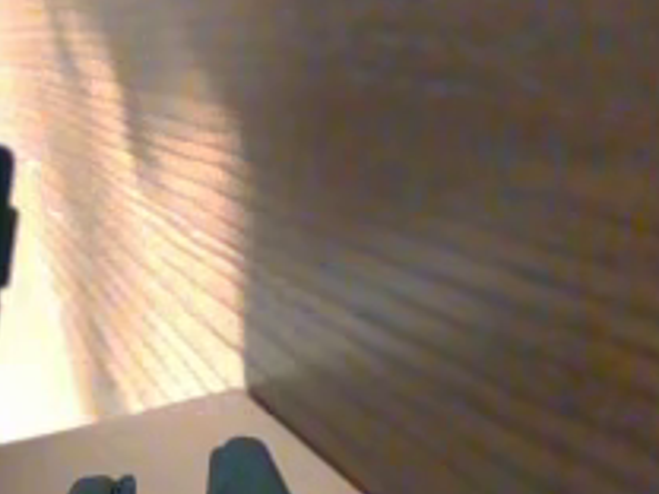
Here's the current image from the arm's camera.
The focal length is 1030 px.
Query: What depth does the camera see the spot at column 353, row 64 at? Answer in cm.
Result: The spot at column 353, row 64 sits about 19.0 centimetres away.
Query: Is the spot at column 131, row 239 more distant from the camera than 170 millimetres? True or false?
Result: true
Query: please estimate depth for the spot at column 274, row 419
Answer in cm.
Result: 26.6 centimetres or so.
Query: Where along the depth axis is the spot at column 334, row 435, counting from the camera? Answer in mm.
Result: It's roughly 235 millimetres from the lens.
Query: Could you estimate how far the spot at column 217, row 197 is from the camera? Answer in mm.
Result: The camera is 272 millimetres from the spot at column 217, row 197.
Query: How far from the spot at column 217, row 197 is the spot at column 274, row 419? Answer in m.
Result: I'd say 0.059 metres.
